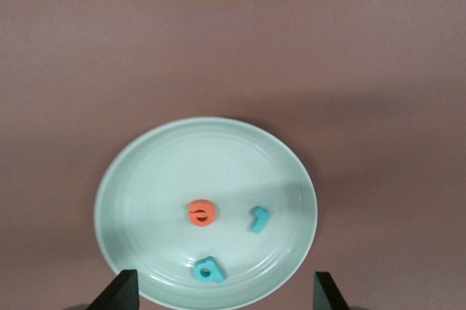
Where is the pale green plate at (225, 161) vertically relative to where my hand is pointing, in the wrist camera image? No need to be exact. up: 55 mm
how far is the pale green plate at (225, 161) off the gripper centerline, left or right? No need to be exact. left: 9 mm
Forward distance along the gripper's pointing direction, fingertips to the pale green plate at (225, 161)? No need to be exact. approximately 116 mm
